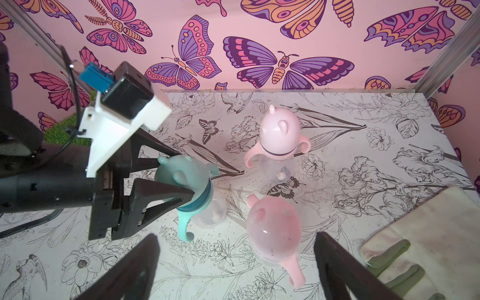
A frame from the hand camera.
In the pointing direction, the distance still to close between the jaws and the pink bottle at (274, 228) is 6.2 centimeters.
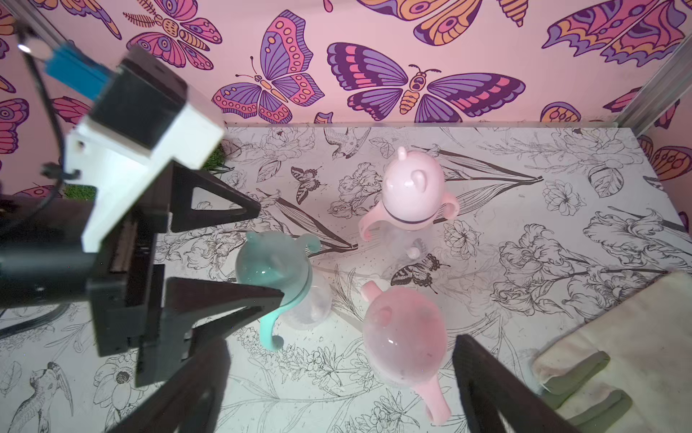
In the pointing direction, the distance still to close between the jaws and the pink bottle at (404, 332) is 5.4 centimeters.
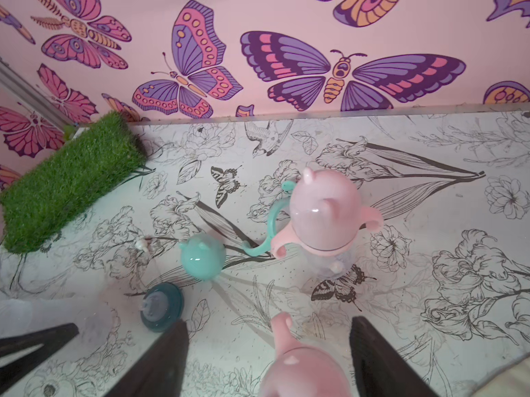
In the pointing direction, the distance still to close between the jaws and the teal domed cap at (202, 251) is 21.7 centimeters.
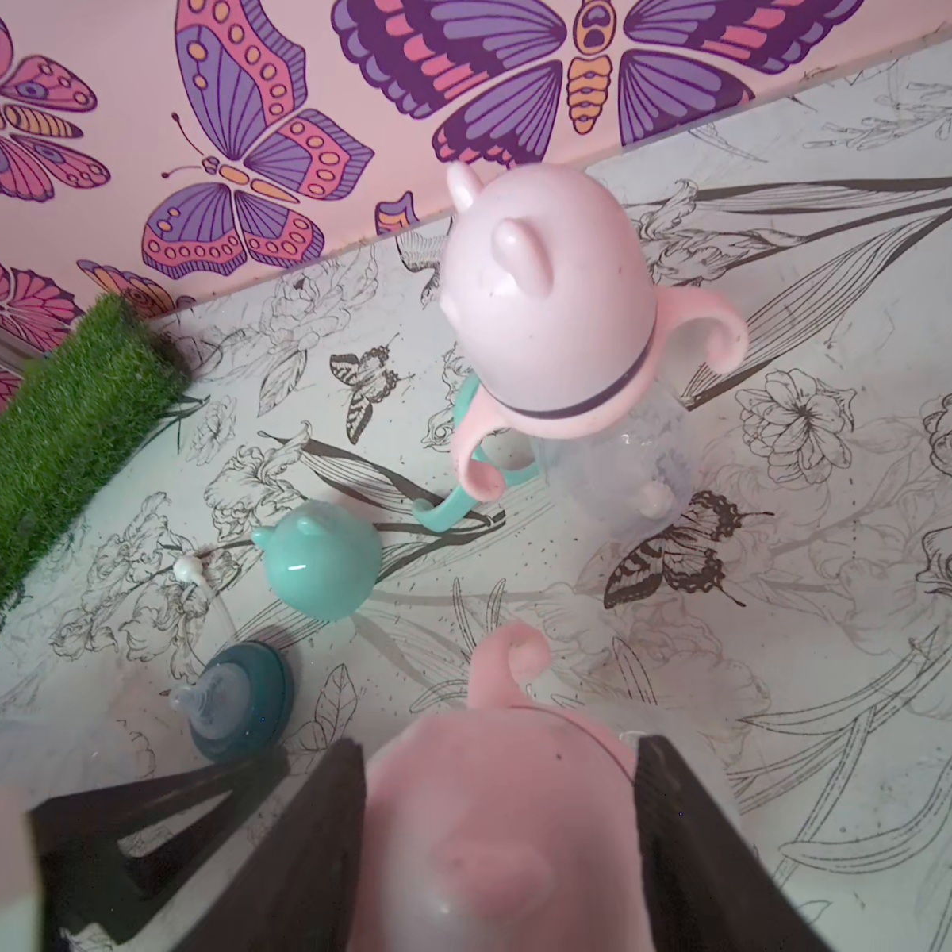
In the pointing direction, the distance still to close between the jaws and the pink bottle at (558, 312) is 9.1 centimeters.
